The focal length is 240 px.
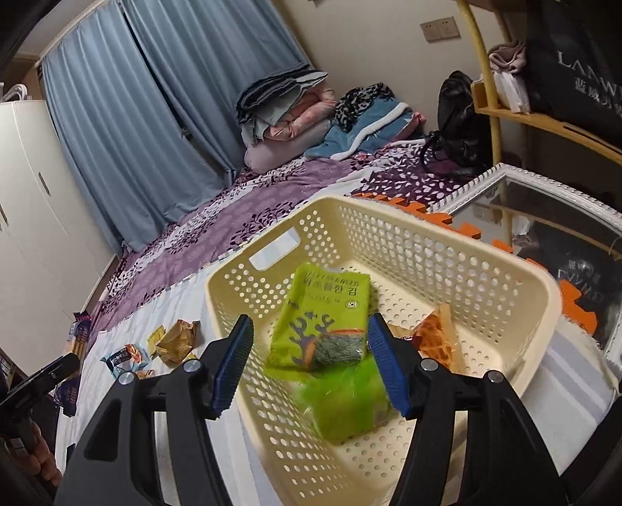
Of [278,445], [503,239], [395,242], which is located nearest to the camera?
[278,445]

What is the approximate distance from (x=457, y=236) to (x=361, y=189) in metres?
0.605

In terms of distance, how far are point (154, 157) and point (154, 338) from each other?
134.8 centimetres

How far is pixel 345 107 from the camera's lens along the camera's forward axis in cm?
101.9

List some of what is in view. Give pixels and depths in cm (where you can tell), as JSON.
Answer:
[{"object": "orange snack", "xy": [435, 343], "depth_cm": 16.8}, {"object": "framed mirror", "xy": [544, 202]}, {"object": "blurred green packet", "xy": [346, 405], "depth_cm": 14.8}]

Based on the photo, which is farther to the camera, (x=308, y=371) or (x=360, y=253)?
(x=360, y=253)

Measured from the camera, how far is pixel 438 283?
19.5cm

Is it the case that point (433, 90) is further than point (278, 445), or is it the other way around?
point (433, 90)

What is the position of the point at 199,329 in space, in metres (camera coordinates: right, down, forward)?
(-0.194, 0.127, 0.375)

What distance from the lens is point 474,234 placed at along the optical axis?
275 mm

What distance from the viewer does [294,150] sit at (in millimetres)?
1246

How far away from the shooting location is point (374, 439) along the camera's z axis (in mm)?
153

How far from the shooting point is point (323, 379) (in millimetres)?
171

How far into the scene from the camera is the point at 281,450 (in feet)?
0.348

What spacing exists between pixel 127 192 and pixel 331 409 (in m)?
1.695

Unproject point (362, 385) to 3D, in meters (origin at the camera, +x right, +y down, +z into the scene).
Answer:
(0.037, 0.093, 0.152)

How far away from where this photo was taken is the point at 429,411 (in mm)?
51

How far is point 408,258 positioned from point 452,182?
0.513m
